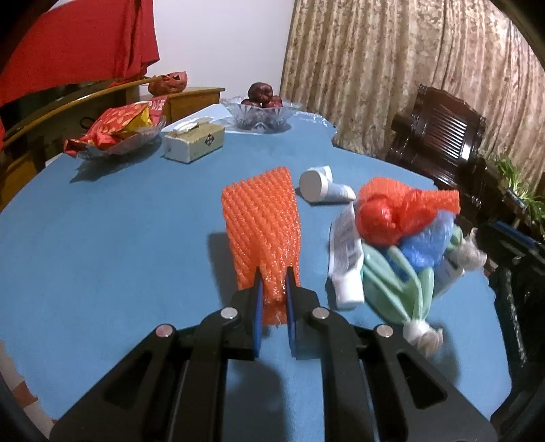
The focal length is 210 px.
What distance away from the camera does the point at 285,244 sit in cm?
13.2

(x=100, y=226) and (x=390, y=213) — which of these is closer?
(x=390, y=213)

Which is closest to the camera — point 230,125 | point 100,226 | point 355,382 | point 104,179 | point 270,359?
point 355,382

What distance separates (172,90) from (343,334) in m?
1.41

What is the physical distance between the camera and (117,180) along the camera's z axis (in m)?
0.33

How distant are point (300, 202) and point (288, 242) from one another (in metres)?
0.19

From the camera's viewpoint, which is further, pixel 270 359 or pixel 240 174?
pixel 240 174

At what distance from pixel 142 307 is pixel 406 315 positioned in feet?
0.83

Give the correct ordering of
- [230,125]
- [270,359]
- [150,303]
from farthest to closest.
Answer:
[230,125]
[150,303]
[270,359]

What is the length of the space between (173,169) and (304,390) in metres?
0.41

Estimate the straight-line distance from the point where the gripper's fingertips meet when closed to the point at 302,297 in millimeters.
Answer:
42

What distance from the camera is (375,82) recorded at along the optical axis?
1565 millimetres

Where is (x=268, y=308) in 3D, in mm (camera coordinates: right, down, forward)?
(-3, 50, 117)

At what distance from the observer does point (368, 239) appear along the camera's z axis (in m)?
0.21

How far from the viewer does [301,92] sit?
82.02 inches

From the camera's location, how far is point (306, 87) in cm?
201.7

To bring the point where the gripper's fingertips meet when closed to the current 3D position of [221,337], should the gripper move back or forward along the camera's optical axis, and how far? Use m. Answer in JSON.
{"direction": "back", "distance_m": 0.065}

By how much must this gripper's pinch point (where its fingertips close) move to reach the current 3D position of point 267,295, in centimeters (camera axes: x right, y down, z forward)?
(-0.3, 0.4, -2.3)

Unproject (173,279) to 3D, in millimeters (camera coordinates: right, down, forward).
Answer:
(-104, 58, 195)

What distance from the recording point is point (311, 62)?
71.26 inches

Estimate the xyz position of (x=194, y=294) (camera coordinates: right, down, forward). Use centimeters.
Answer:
(-7.8, 7.0, 18.6)

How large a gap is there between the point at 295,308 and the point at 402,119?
4.582 ft

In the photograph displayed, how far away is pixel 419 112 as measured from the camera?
4.184ft

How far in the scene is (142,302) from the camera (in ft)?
0.55

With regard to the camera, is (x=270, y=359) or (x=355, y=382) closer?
(x=355, y=382)

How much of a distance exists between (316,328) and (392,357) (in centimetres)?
3.2

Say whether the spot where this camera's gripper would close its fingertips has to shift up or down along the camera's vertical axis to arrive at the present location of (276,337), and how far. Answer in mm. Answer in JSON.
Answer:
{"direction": "down", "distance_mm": 65}
